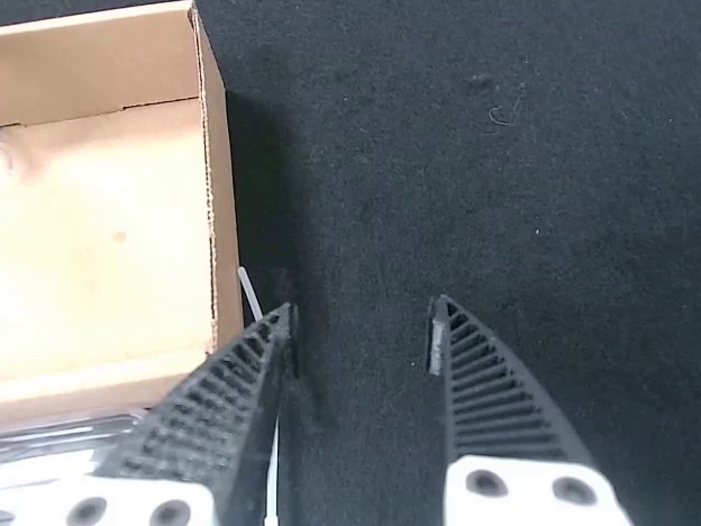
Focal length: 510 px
farthest of the point at (240,293) and the point at (480,356) = point at (240,293)
range delta the point at (88,53) minus the point at (618,480) (cm) = 3.2
the point at (205,286) distance from the point at (39,248) (cm) = 7.5
depth of the point at (205,286) (cm) = 20.4
the point at (39,248) depth (cm) = 21.5
distance camera to the point at (236,256) (cm) = 19.6
the point at (88,53) ↔ the point at (618,480) distance (cm) = 25.2
